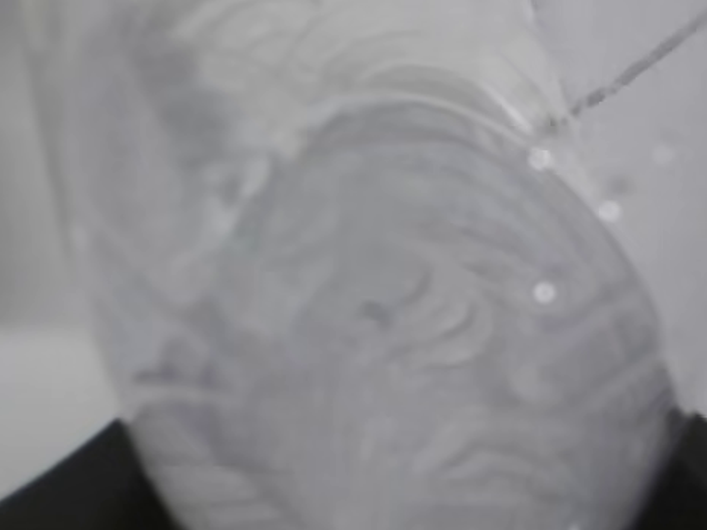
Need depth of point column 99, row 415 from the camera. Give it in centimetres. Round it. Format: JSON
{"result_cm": 22}
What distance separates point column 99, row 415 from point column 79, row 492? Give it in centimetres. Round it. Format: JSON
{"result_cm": 15}
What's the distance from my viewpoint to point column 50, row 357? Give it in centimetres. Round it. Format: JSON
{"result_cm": 22}
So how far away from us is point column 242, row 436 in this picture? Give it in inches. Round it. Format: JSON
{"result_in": 4}
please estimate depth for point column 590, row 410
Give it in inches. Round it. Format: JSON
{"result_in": 4}
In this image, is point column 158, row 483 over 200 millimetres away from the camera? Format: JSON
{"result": false}
